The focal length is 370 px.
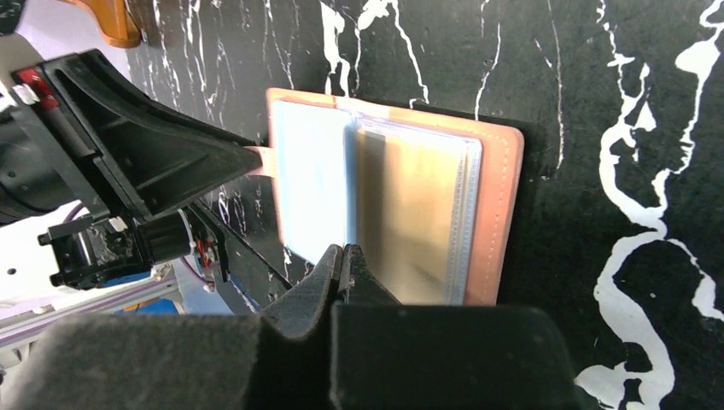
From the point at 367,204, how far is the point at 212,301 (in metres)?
0.457

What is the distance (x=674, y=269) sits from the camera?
9.5 centimetres

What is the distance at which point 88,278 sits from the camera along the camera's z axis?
394mm

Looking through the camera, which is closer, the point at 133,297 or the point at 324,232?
the point at 324,232

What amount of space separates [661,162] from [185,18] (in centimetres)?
37.0

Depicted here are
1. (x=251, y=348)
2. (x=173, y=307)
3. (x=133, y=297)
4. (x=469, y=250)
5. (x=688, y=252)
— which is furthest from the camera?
(x=173, y=307)

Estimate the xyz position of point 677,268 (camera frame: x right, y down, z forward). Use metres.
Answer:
(0.081, 0.015, 0.094)

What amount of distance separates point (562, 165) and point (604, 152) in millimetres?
12

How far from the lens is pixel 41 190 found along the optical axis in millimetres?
216

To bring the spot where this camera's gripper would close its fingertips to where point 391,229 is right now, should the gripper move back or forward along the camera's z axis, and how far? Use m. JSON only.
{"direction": "forward", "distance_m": 0.020}

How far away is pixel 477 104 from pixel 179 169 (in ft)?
0.615

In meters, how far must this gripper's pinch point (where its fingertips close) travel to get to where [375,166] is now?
0.044

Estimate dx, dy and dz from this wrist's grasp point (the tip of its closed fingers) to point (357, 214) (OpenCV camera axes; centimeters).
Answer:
(0.5, -1.5, 3.6)

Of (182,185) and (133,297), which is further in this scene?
(133,297)

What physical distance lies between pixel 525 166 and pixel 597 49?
0.038m

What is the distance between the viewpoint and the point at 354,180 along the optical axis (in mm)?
179

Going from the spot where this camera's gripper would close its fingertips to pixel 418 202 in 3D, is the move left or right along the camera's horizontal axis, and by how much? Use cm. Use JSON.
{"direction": "right", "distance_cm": 3.1}

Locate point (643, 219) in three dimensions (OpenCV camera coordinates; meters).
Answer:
(0.075, 0.003, 0.097)

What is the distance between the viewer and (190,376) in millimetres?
30

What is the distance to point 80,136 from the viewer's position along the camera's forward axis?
0.665 ft

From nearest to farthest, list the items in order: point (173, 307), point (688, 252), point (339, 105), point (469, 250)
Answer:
point (688, 252), point (469, 250), point (339, 105), point (173, 307)

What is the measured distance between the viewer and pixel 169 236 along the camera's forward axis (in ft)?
1.499

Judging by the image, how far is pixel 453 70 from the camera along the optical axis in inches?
5.16

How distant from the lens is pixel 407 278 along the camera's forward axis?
0.168 m

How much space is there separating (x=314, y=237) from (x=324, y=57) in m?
0.097

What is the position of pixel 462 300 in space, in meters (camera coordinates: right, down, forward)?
(0.039, 0.036, 0.145)

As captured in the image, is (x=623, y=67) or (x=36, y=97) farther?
(x=36, y=97)
